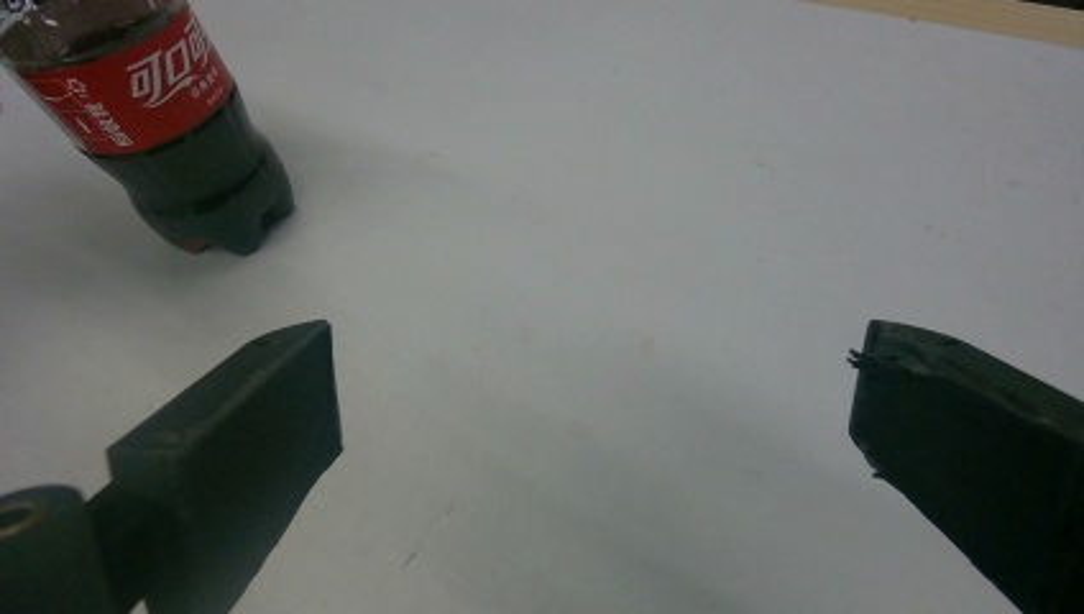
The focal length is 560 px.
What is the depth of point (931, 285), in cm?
21.7
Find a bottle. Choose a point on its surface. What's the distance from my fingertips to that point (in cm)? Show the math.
Where the fingertips would meet: at (585, 338), depth ≈ 11.2 cm
Bottle: at (113, 60), depth ≈ 18.3 cm
Forward = object depth - fingertip depth = 18.3 - 11.2 = 7.1 cm
Right of the fingertips ≈ -15.1 cm
Down from the fingertips ≈ -8.8 cm
Straight-line distance = sqrt(forward^2 + right^2 + down^2) = sqrt(7.1^2 + (-15.1)^2 + (-8.8)^2) = 18.9 cm
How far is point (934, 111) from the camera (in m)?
0.275
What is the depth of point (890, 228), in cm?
23.5
